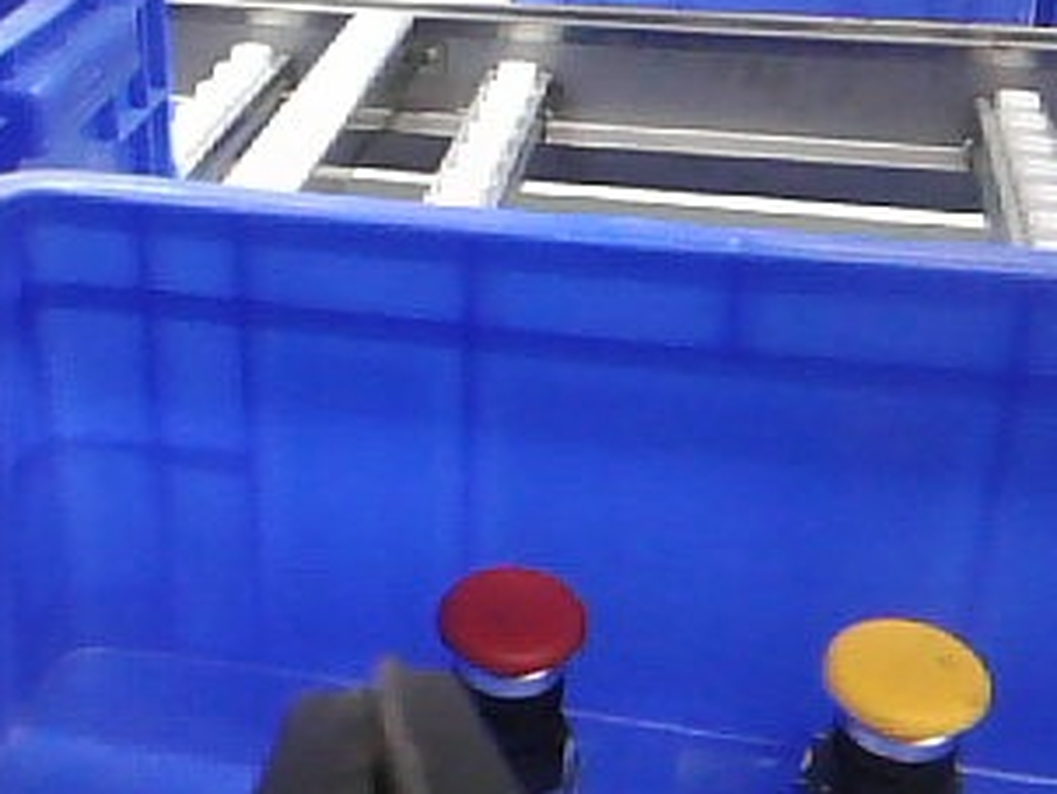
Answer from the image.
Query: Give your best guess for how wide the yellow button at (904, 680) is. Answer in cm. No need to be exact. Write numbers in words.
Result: Four centimetres.
